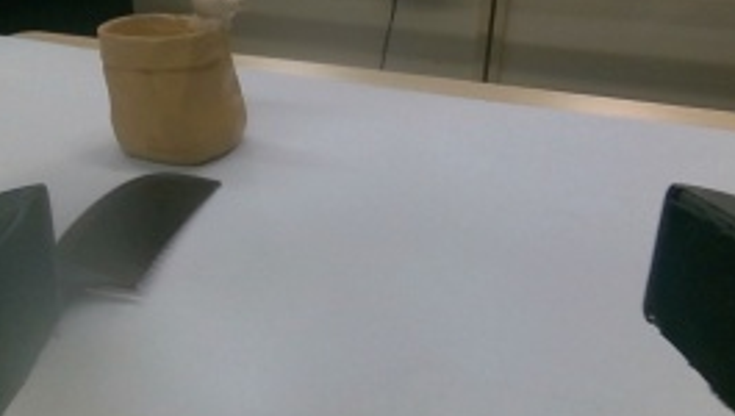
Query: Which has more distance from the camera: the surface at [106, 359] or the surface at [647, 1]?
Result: surface at [647, 1]
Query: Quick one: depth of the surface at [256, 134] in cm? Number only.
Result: 39.3
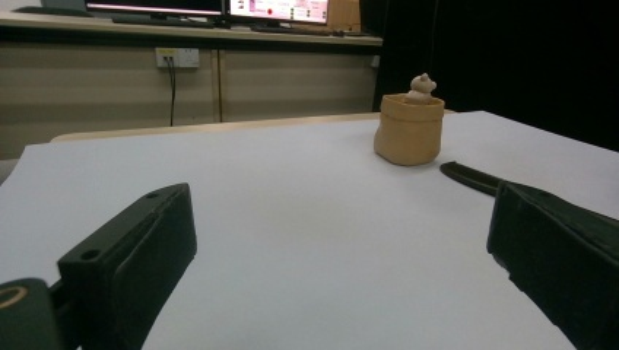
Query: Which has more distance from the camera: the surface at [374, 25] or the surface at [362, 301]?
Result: surface at [374, 25]
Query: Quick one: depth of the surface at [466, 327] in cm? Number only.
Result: 19.0
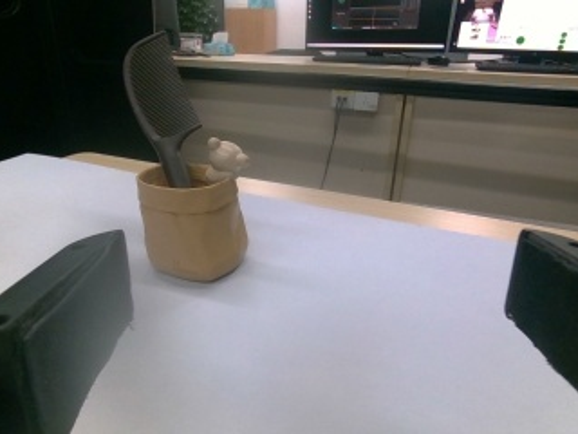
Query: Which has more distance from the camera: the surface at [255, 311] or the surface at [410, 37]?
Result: surface at [410, 37]
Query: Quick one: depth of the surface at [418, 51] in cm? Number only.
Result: 164.1
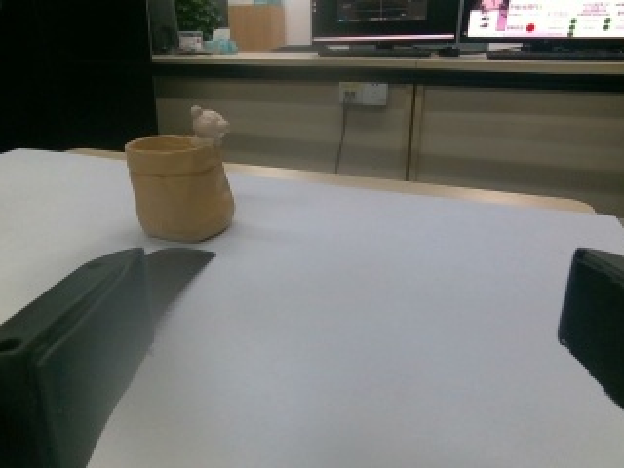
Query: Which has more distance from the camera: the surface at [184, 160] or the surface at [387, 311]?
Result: surface at [184, 160]
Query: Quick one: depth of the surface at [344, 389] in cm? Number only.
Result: 21.0
